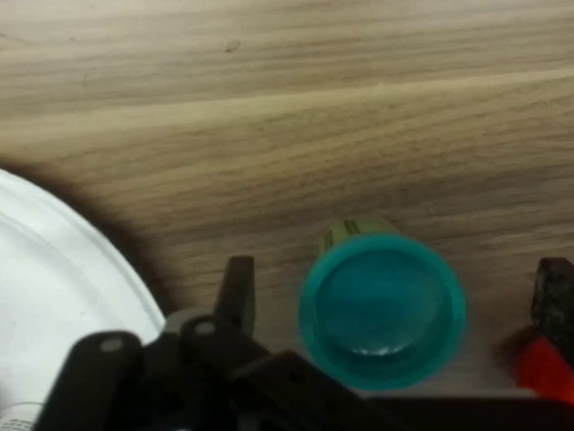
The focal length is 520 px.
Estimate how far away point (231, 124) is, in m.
0.200
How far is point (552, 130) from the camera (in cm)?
19.8
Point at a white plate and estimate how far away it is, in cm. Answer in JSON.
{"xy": [23, 279], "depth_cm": 21.4}
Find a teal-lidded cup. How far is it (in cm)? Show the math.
Pixel: (382, 309)
Endpoints: (311, 269), (451, 356)
Size in the image = √((451 − 311)² + (356 − 269)²) = 165 px
Physical size ≈ 5.1 cm
Distance = focal length × physical size ÷ size in the image = 520 × 5.1 ÷ 165 = 16.1 cm
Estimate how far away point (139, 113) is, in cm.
19.9
